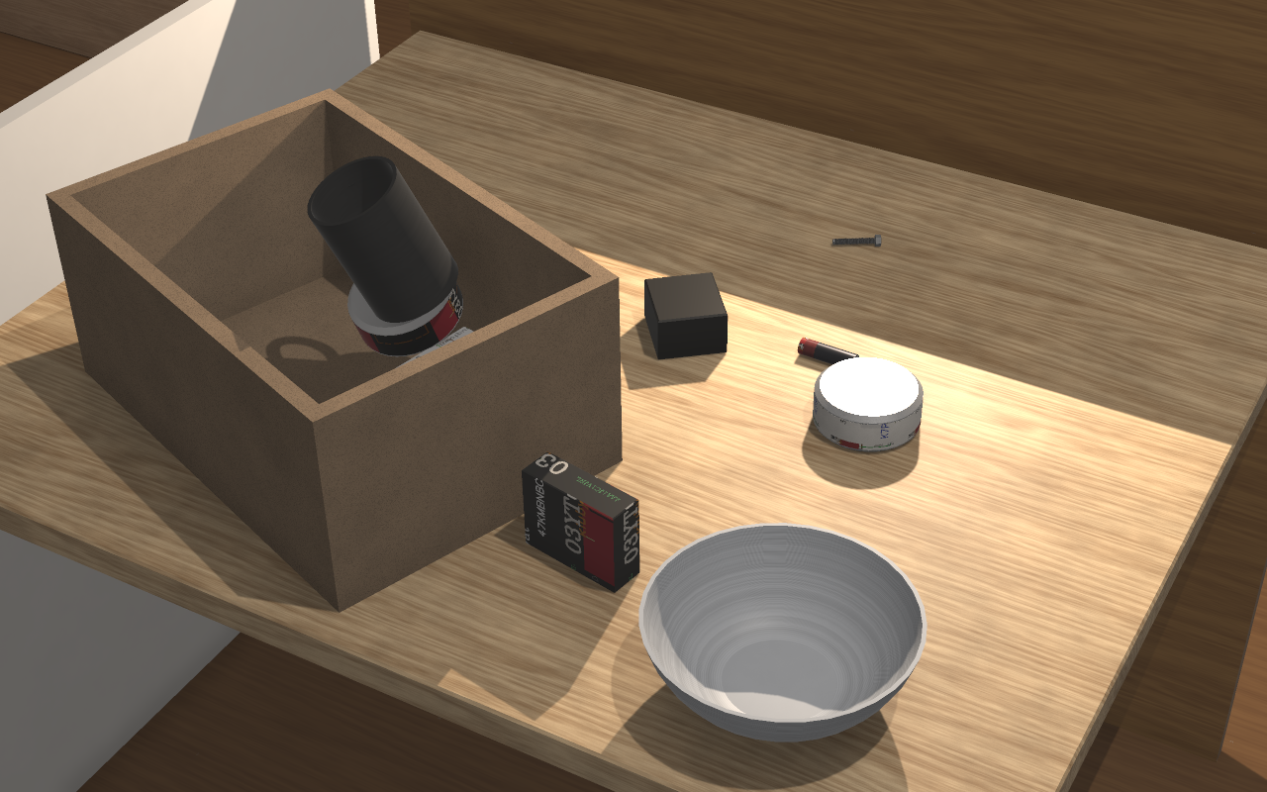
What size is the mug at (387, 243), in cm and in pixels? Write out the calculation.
Physical span ≈ 12.4 cm
Edge pixels: (338, 169), (431, 310)
Span in the image = √((431 - 338)² + (310 - 169)²) = 169 px
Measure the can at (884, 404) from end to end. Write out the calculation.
Physical span ≈ 8.3 cm
Edge pixels: (814, 401), (922, 407)
Span in the image = √((922 - 814)² + (407 - 401)²) = 108 px
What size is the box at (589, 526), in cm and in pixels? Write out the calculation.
Physical span ≈ 9.5 cm
Edge pixels: (522, 490), (638, 552)
Span in the image = √((638 - 522)² + (552 - 490)²) = 132 px
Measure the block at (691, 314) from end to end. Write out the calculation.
Physical span ≈ 6.7 cm
Edge pixels: (646, 320), (726, 311)
Span in the image = √((726 - 646)² + (320 - 311)²) = 81 px
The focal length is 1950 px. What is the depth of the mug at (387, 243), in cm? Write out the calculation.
Depth = focal length × physical span / span in the image = 1950 × 12.4 / 169 = 143.1 cm
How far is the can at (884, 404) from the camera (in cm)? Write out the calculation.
Depth = focal length × physical span / span in the image = 1950 × 8.3 / 108 = 149.9 cm
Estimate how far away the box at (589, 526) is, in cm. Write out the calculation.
Depth = focal length × physical span / span in the image = 1950 × 9.5 / 132 = 140.3 cm
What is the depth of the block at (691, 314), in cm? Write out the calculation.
Depth = focal length × physical span / span in the image = 1950 × 6.7 / 81 = 161.3 cm
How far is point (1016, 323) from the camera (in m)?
1.65
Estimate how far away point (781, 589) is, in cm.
135.4
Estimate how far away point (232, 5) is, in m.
1.92
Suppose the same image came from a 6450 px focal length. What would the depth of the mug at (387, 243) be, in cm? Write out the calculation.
Depth = focal length × physical span / span in the image = 6450 × 12.4 / 169 = 473.3 cm
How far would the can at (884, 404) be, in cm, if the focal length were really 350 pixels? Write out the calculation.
Depth = focal length × physical span / span in the image = 350 × 8.3 / 108 = 26.9 cm
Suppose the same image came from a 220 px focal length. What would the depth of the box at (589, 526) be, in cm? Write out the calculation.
Depth = focal length × physical span / span in the image = 220 × 9.5 / 132 = 15.8 cm
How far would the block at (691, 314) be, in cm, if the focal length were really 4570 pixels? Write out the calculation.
Depth = focal length × physical span / span in the image = 4570 × 6.7 / 81 = 378.0 cm
